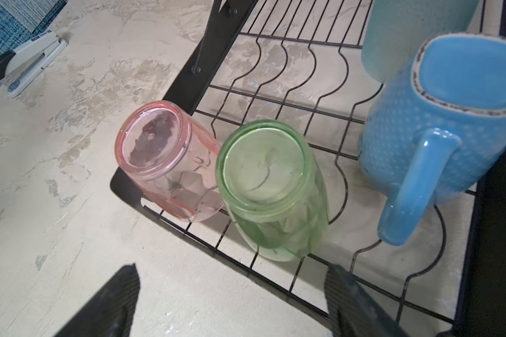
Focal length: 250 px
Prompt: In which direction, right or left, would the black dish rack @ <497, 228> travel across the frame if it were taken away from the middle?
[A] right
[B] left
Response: A

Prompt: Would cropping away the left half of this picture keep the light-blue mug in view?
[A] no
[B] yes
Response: B

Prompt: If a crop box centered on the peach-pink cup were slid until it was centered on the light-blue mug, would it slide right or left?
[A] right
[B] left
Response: A

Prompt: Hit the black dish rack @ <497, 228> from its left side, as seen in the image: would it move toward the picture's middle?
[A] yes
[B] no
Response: B

